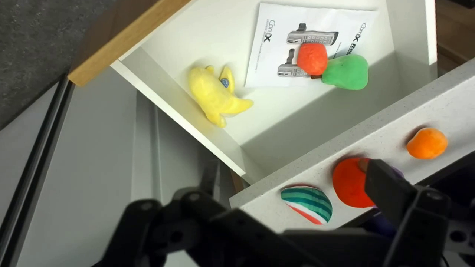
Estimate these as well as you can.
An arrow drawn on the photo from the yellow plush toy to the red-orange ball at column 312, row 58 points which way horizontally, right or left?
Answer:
right
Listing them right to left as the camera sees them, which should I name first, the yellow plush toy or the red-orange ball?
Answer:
the red-orange ball
